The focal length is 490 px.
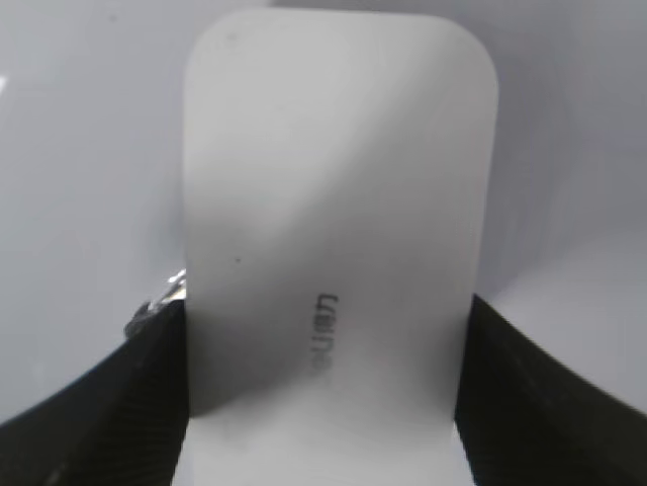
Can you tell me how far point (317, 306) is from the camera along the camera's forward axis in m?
0.107

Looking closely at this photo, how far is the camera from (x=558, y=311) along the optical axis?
14.2 centimetres

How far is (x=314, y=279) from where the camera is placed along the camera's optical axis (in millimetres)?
106

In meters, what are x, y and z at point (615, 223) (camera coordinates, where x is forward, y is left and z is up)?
(0.136, -0.078, 0.000)

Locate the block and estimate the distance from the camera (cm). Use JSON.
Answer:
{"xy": [335, 253], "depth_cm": 10.5}

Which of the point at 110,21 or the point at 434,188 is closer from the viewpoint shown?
the point at 434,188

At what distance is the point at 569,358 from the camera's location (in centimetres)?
14.5

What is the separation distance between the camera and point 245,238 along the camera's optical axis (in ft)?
0.343

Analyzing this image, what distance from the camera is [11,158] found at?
14.5 centimetres

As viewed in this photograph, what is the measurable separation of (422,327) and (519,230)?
49 mm

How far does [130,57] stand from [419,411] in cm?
11.7

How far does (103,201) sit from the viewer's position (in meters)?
0.149

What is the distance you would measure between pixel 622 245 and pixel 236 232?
0.344 feet

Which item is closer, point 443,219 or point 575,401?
point 575,401

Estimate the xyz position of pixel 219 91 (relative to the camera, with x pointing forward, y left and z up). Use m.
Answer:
(0.099, 0.021, 0.026)

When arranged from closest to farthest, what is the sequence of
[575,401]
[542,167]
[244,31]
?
[575,401]
[244,31]
[542,167]

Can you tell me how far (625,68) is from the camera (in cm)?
12.7

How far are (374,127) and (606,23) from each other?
0.072 meters
